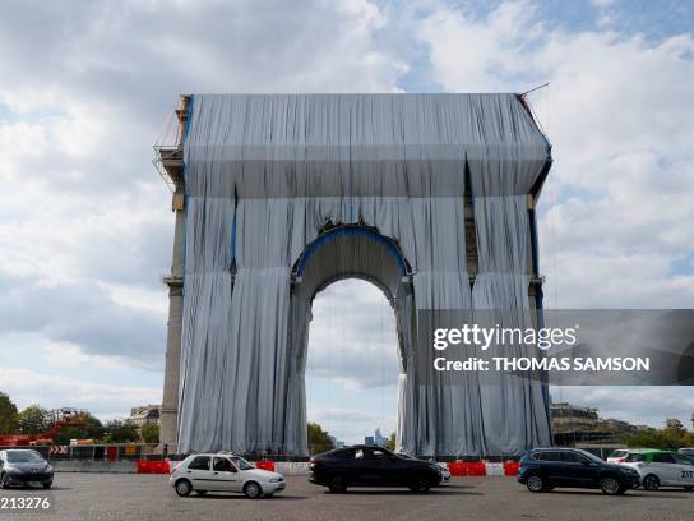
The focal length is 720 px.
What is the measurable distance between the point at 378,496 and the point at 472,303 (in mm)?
23820

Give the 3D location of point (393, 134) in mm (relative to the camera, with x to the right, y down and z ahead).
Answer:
(2766, -7465, 42901)

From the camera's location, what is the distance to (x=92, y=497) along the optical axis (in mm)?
18199

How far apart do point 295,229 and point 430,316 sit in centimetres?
943

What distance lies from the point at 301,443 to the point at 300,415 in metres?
1.54

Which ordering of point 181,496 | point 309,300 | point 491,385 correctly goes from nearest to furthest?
point 181,496 → point 491,385 → point 309,300

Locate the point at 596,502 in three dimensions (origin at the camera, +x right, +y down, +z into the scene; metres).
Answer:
(5.87, 5.69, 16.99)

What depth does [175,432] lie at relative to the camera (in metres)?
41.5

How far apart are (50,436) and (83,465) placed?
26.5m

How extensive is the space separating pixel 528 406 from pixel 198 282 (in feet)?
65.5

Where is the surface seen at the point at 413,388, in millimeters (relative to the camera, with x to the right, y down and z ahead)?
(3747, 7169, 40400)

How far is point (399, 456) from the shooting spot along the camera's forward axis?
20873 mm

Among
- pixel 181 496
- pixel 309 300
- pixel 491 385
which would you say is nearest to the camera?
pixel 181 496

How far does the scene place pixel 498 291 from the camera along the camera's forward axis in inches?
1628

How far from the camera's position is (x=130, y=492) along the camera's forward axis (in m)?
20.4

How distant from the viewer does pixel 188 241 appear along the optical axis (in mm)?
42485

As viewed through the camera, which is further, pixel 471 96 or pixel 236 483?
pixel 471 96

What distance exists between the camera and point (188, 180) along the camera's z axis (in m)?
42.6

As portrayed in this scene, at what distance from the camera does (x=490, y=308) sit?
41.1m

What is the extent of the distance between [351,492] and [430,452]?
18865 mm

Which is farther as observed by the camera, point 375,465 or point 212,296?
point 212,296

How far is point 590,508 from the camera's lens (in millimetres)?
15304

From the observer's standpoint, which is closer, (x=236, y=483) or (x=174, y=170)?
(x=236, y=483)
